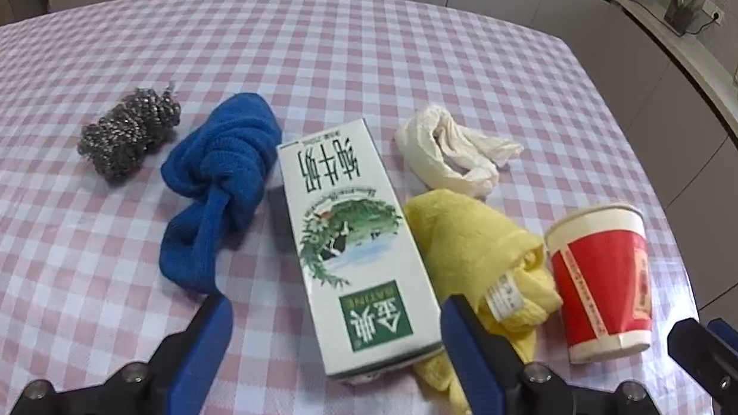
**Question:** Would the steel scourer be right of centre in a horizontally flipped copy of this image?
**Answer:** yes

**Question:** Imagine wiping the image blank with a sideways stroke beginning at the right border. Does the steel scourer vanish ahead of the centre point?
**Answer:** no

